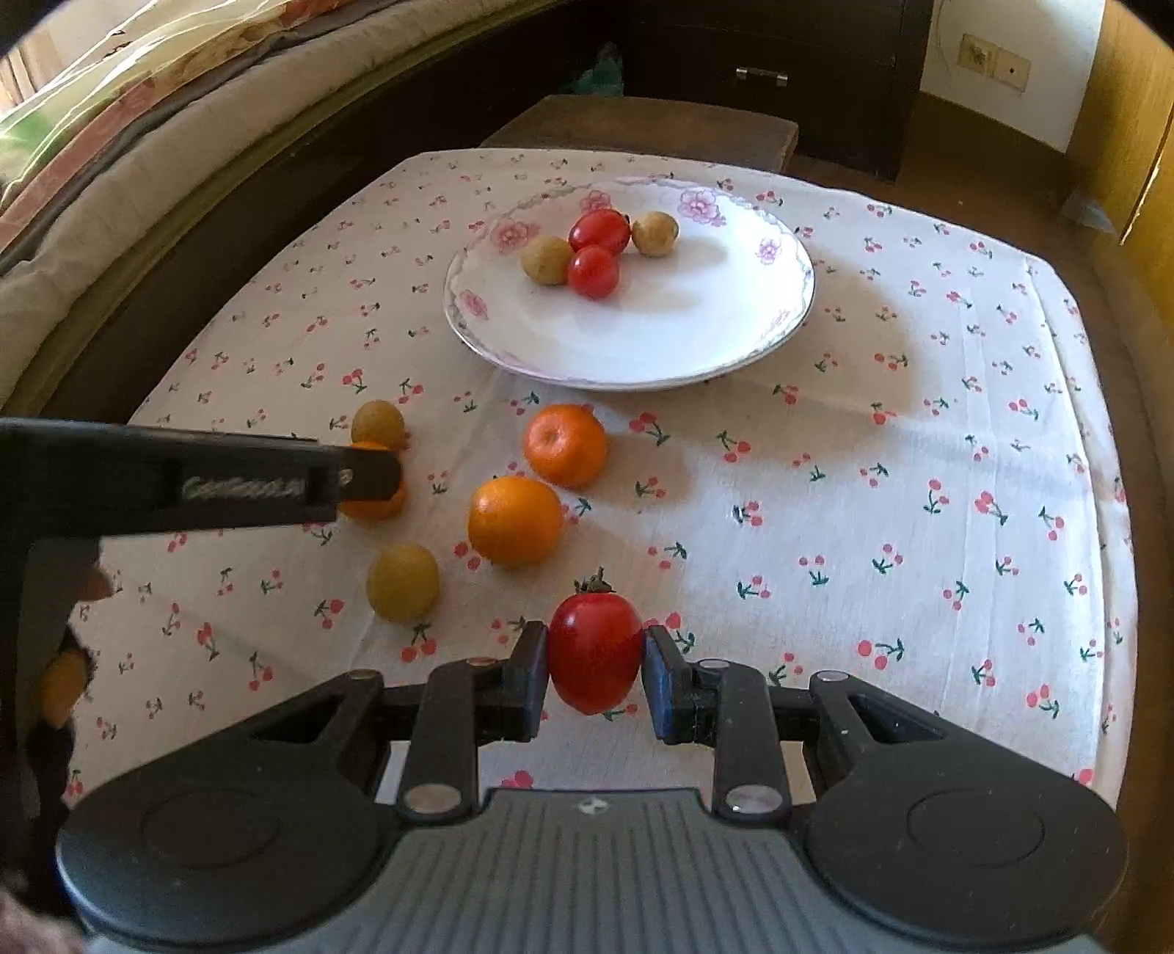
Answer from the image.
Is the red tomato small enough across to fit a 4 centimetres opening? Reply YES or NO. YES
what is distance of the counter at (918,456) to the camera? 21.5 centimetres
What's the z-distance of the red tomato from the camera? 13.4 centimetres
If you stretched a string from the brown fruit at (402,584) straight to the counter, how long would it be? 22.4 centimetres
